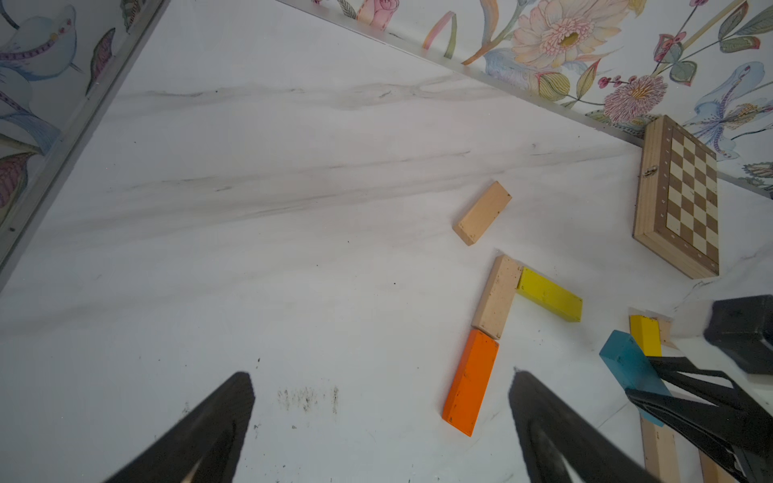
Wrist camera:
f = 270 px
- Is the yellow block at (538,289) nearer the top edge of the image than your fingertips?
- Yes.
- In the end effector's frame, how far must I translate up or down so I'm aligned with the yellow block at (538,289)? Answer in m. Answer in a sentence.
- Shift 0.110 m down.
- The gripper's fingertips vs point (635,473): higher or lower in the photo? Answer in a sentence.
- In the photo, the gripper's fingertips appear higher than point (635,473).
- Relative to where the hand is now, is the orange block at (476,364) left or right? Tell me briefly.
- Right, no doubt.
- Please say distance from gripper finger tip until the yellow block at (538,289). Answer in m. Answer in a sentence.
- That's about 0.291 m.
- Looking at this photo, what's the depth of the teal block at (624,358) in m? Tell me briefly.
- Approximately 0.231 m.
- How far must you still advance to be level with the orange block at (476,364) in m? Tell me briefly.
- Around 0.128 m forward.
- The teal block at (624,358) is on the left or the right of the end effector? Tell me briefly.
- Confirmed: right.
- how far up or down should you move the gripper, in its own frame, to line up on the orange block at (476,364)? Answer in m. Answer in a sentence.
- Move the gripper 0.146 m down.
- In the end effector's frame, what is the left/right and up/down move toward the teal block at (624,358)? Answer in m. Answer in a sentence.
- It's 0.206 m right and 0.104 m down.
